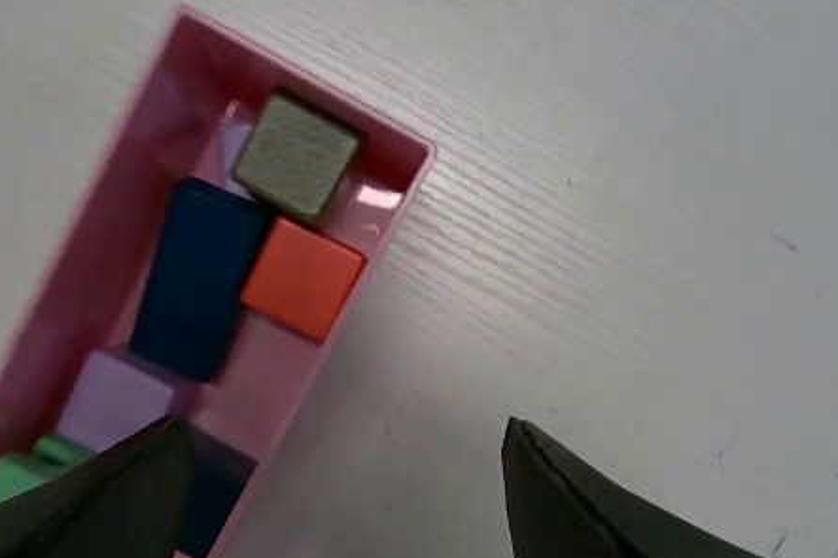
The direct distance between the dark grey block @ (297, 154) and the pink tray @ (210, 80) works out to 4.1 cm.
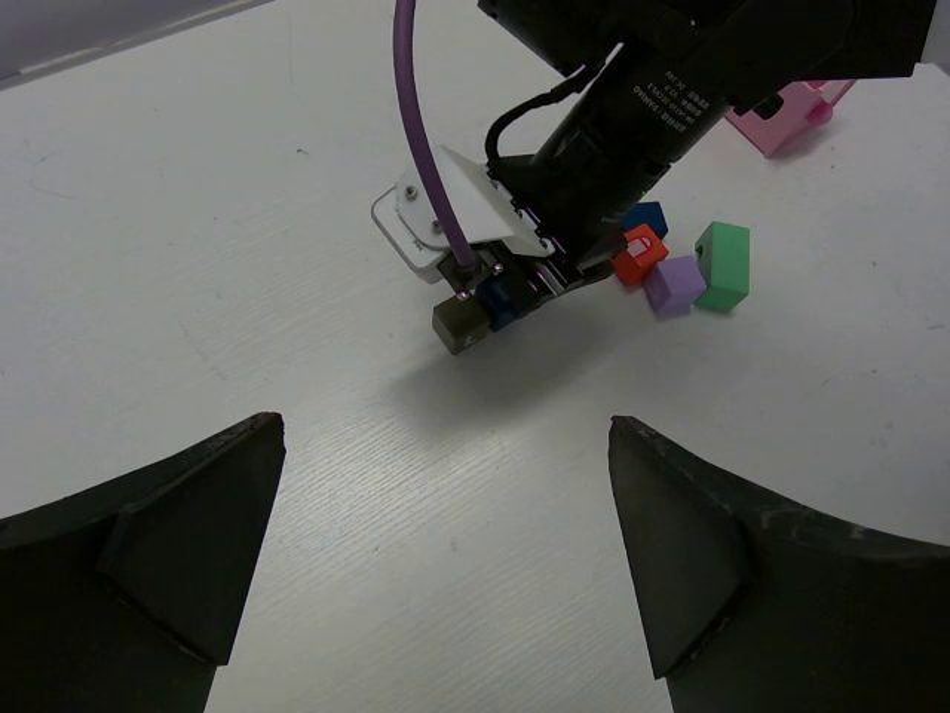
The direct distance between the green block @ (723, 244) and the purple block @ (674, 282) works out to 5.6 cm.
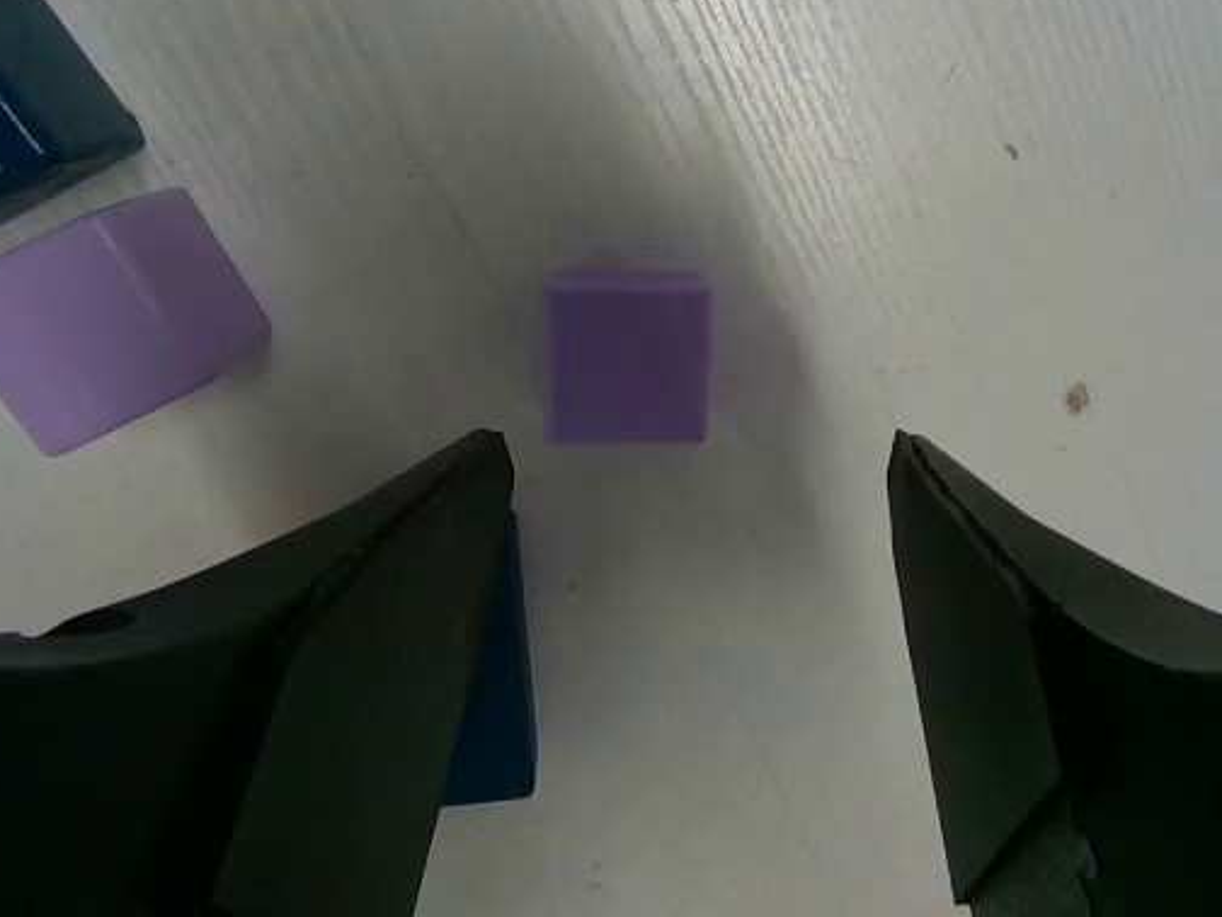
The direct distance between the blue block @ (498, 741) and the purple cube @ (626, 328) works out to 8.9 cm.
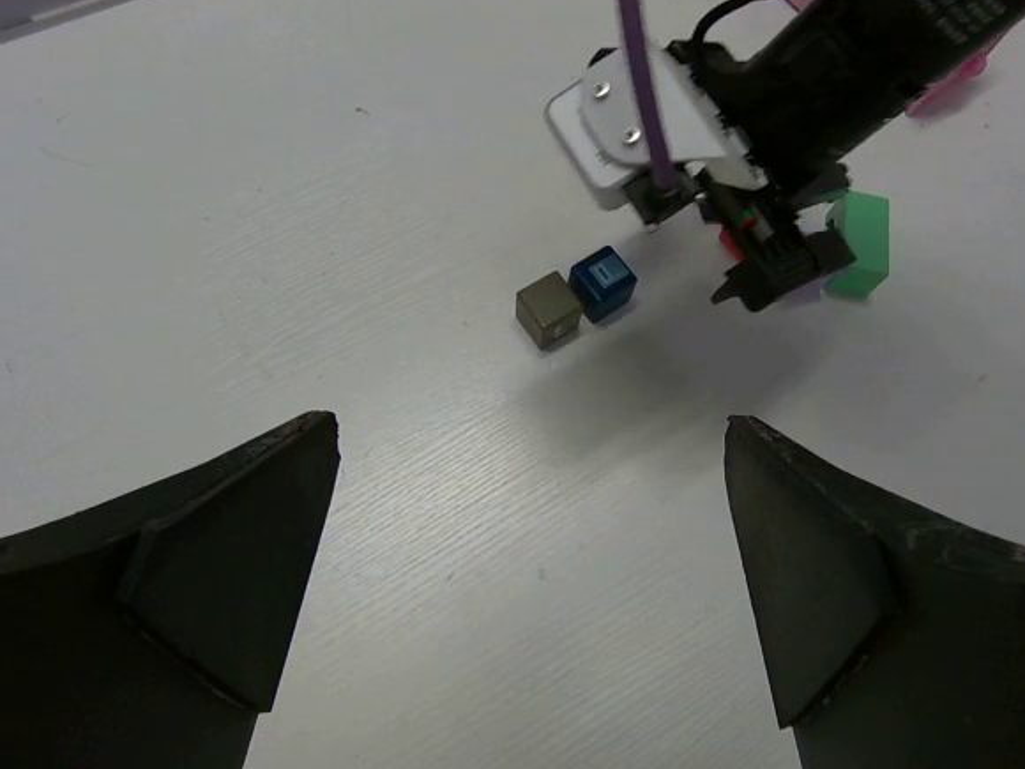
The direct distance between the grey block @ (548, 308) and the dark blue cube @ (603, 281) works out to 3.7 cm.
